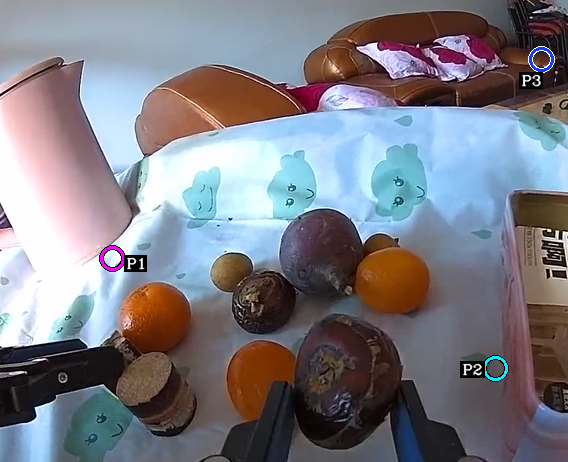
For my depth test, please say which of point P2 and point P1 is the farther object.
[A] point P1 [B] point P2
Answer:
[A]
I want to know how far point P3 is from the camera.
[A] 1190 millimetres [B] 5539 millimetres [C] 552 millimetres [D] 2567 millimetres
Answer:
[D]
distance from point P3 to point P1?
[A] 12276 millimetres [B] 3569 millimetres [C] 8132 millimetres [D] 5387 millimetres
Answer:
[B]
